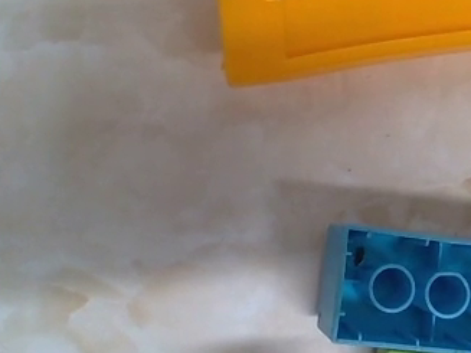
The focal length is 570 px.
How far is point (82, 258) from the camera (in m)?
0.166
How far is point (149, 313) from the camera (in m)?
0.167
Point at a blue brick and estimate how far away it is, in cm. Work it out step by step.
Position in the image: (398, 291)
Edges: (432, 352), (446, 238)
Size in the image = sqrt((446 - 432)^2 + (352 - 238)^2) = 115 px
Real size: about 3.2 cm
Distance from the camera = focal length * real size / size in the image = 570 * 3.2 / 115 = 15.9 cm
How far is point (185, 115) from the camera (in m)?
0.173
